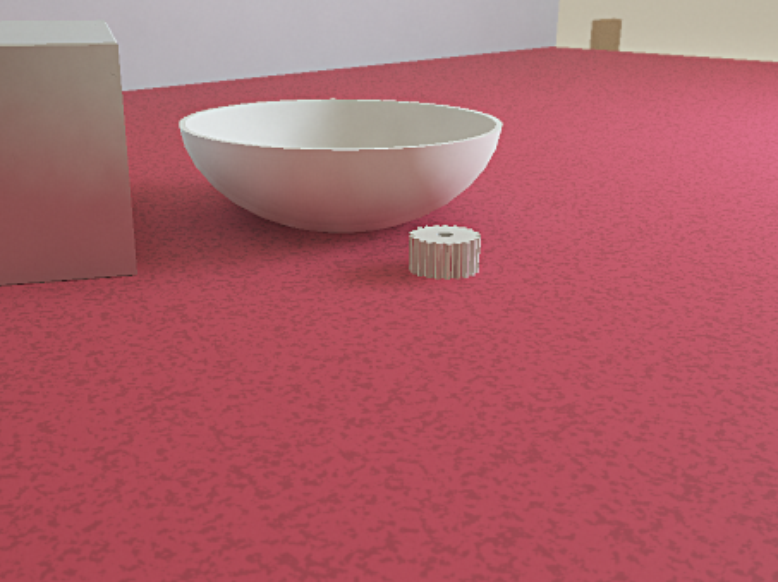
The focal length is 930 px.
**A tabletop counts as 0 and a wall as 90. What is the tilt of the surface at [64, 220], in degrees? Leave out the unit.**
90

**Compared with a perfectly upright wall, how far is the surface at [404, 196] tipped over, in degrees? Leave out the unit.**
37

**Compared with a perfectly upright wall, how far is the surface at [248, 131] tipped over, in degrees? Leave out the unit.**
24

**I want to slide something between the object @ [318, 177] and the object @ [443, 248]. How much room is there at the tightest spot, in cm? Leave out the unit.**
2.0

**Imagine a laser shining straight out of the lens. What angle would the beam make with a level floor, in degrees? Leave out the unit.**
19

